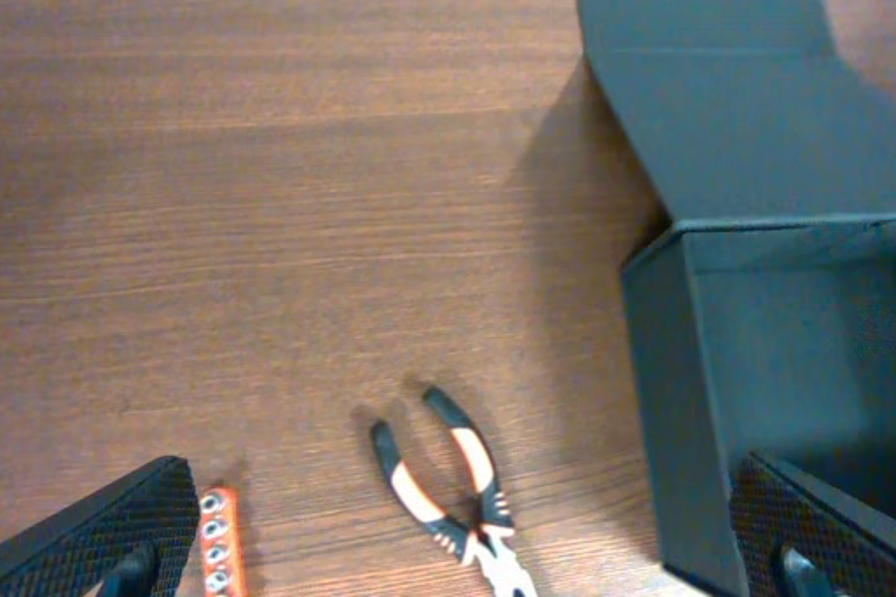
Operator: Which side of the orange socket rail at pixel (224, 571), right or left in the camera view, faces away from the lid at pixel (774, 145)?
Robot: left
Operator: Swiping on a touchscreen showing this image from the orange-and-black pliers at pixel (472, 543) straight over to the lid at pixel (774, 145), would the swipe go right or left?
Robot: right
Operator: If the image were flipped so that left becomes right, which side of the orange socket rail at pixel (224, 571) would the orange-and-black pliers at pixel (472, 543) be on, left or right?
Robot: left
